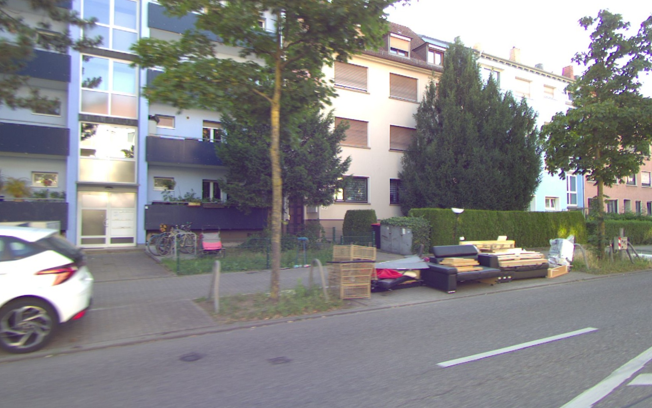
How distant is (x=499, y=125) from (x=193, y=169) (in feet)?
48.3

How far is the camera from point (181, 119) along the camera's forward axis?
1807cm

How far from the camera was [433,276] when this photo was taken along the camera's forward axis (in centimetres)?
882

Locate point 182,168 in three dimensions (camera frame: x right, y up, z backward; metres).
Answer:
(-6.66, 1.60, -18.05)

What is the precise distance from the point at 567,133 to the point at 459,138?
6132 mm

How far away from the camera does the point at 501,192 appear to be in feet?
62.8

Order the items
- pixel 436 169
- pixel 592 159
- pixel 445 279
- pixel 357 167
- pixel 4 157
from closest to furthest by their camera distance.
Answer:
pixel 445 279 < pixel 592 159 < pixel 4 157 < pixel 436 169 < pixel 357 167

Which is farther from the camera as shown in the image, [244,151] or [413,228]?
[413,228]

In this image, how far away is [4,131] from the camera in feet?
45.3

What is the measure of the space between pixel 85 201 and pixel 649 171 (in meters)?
48.6

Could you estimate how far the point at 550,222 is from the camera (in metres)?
18.8

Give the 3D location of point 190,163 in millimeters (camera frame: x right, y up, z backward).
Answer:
(-6150, 1793, -17706)

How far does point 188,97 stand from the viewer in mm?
5885

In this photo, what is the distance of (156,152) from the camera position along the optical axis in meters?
16.4

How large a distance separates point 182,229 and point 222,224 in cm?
328

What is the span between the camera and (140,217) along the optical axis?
53.0ft

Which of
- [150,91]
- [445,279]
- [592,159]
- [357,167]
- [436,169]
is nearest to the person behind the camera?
[150,91]

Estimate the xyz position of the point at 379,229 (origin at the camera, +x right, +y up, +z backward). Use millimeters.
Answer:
(2227, -989, -16338)

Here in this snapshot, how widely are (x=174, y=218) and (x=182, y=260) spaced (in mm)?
5351

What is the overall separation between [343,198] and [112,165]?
11322mm

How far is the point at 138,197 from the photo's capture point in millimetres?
16112

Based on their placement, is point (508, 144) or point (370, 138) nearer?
point (508, 144)

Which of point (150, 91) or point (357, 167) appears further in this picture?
point (357, 167)
